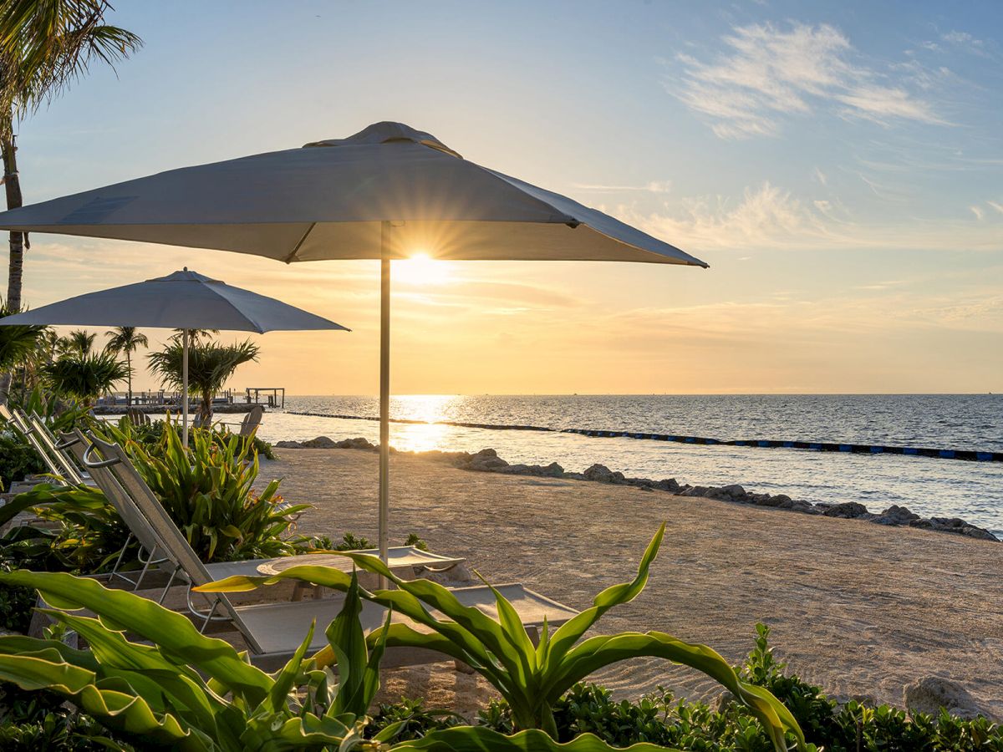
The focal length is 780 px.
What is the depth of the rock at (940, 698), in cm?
315.8
